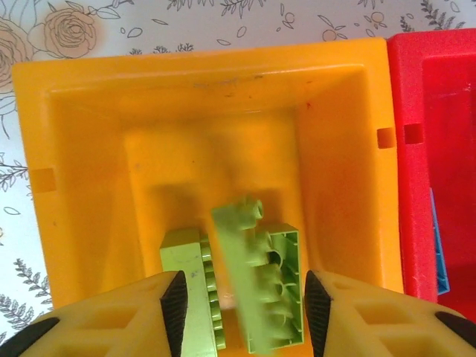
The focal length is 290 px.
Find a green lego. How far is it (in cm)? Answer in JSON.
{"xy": [262, 258], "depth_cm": 13.8}
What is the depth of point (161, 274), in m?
0.087
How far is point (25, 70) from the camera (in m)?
0.083
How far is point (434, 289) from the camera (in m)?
0.106
